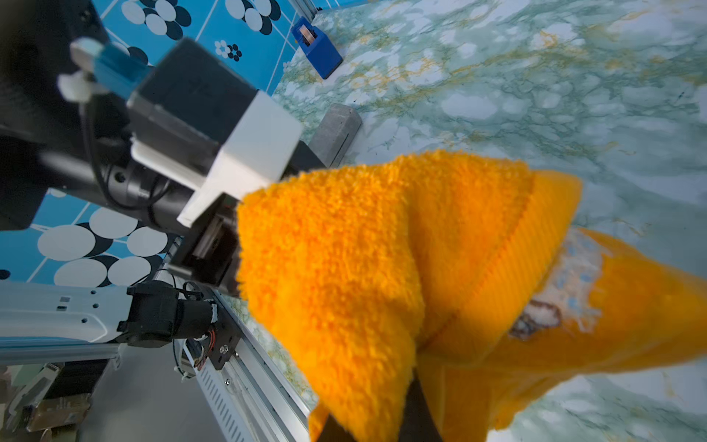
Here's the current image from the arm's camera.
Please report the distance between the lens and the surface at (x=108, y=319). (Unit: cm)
31.6 centimeters
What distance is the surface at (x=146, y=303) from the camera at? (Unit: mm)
355 millimeters
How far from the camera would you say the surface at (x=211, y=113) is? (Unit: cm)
8.1 centimeters
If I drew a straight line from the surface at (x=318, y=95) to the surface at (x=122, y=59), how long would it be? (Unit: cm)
52.8 centimeters
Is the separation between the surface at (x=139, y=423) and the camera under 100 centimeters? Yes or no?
Yes
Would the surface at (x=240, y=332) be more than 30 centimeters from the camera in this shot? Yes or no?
Yes
